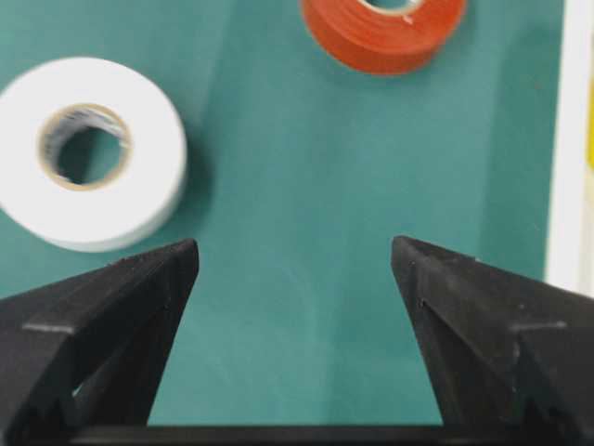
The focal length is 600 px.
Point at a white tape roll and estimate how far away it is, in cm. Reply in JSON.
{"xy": [65, 97], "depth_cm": 24.0}
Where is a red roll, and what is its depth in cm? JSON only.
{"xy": [376, 41], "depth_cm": 26.1}
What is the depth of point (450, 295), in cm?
11.3
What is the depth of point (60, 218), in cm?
22.7
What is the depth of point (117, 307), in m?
0.10
